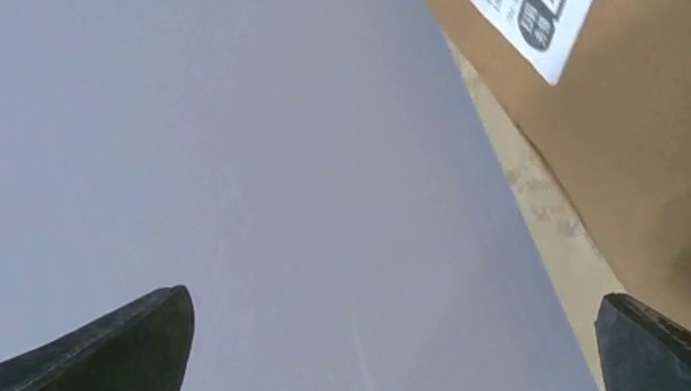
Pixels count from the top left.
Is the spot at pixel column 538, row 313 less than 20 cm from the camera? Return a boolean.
False
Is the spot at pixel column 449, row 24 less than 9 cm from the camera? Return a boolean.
False
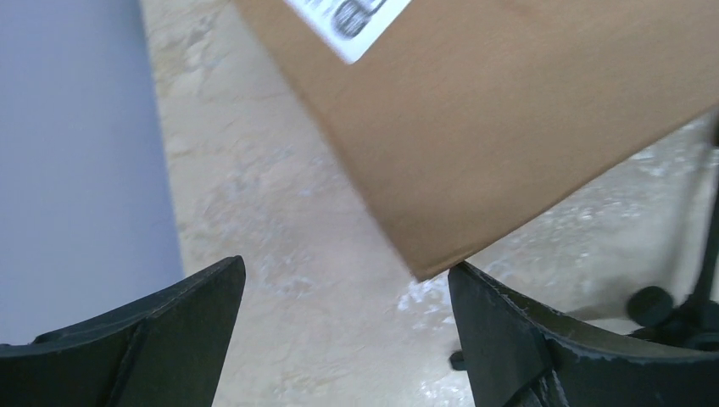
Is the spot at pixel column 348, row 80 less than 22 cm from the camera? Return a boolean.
True
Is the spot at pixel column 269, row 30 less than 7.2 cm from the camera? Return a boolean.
False
